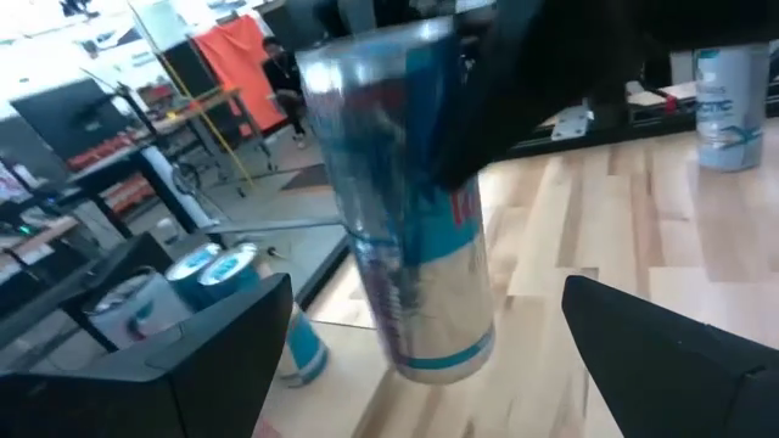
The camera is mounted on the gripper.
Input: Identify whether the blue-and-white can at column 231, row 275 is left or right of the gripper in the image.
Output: left
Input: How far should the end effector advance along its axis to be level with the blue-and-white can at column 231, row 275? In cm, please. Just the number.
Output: 18.1
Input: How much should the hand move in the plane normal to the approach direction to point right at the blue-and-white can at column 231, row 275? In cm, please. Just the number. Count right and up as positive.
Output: (-13.8, -9.0)
